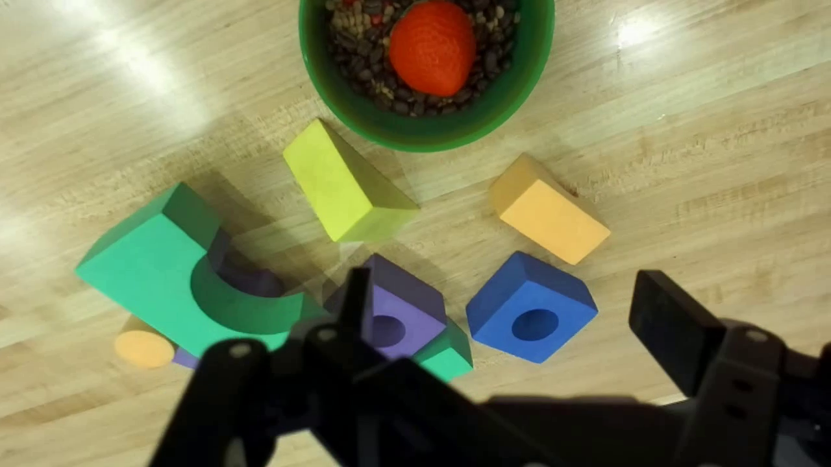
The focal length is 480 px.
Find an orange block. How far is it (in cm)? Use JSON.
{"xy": [552, 218], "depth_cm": 31.9}
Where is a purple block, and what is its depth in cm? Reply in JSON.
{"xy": [416, 318], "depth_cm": 37.3}
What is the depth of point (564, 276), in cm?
38.7
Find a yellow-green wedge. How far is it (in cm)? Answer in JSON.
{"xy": [332, 182], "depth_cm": 30.5}
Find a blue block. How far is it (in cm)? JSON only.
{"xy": [535, 324], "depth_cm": 39.4}
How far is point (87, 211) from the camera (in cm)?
34.1
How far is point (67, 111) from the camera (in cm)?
29.7
